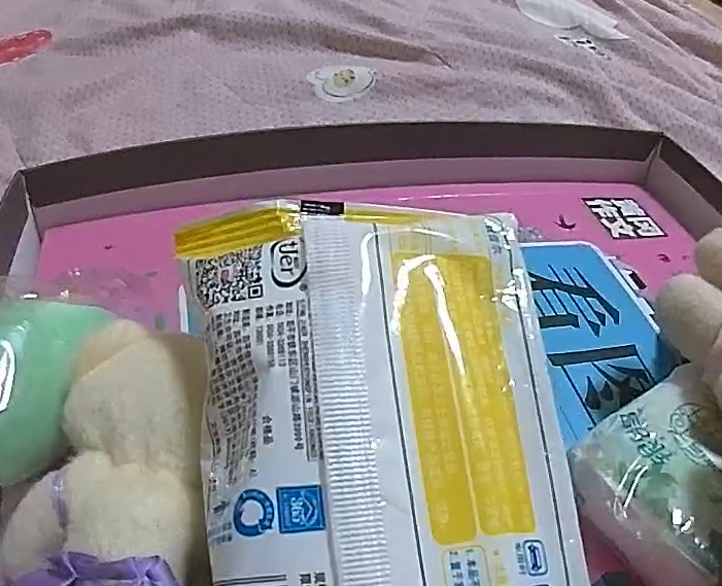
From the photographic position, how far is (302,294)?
4.64 inches

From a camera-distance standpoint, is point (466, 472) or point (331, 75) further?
point (331, 75)

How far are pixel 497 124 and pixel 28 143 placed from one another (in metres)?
0.23

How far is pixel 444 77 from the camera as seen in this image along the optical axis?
0.35 m

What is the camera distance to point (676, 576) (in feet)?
0.41

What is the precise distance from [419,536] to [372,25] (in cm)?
38.8

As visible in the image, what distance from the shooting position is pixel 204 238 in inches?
5.32

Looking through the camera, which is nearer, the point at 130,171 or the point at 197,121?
the point at 130,171

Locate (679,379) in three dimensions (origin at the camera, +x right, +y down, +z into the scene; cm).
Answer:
(9.3, 2.3, 16.8)

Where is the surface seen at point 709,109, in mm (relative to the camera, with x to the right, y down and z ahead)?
(232, -138, 378)

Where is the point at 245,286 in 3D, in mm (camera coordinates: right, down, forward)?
(-22, -2, 122)

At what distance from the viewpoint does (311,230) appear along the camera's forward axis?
4.91 inches

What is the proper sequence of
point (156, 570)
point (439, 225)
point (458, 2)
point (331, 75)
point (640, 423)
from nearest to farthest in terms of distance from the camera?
point (156, 570), point (439, 225), point (640, 423), point (331, 75), point (458, 2)

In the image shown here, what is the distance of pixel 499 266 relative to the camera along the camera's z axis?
129 millimetres

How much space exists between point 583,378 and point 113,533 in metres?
0.15

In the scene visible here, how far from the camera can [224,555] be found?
0.322 feet

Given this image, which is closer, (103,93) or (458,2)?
(103,93)

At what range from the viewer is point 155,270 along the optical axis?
227mm

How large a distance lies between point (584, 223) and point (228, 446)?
21.4 centimetres

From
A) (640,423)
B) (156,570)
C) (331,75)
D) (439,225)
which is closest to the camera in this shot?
(156,570)

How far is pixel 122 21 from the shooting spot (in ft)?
1.28

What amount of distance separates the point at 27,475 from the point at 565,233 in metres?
0.23

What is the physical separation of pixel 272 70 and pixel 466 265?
26.1 cm
